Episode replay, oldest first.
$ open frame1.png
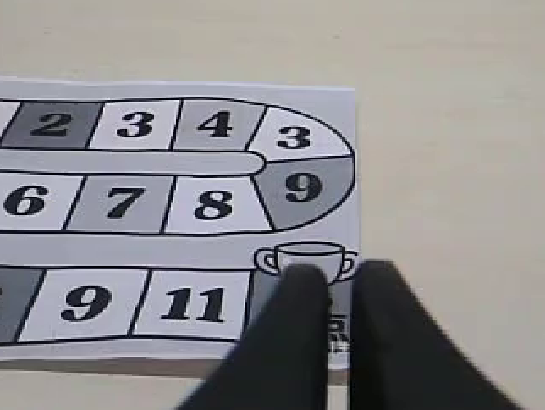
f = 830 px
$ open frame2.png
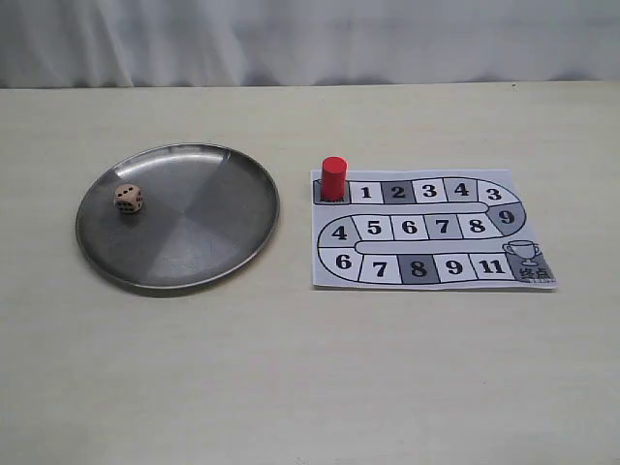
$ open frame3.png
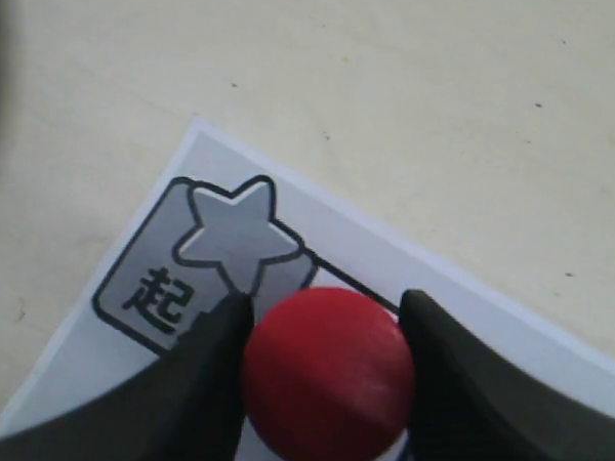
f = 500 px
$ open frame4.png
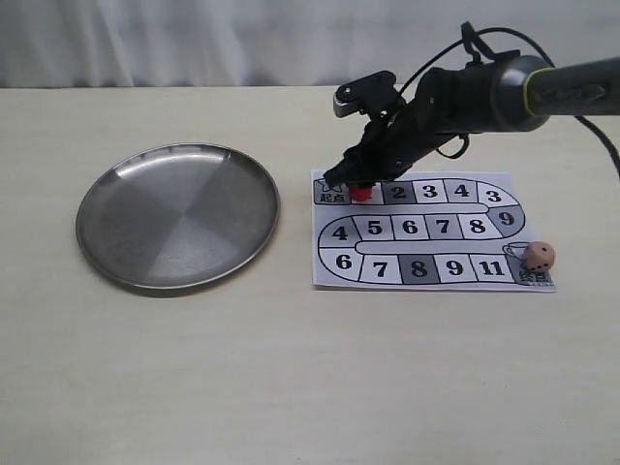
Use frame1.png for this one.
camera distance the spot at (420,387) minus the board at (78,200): -34.0 cm
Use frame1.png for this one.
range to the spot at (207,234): 40.4 cm
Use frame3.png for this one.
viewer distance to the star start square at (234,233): 15.7 cm
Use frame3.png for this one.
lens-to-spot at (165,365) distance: 8.2 cm
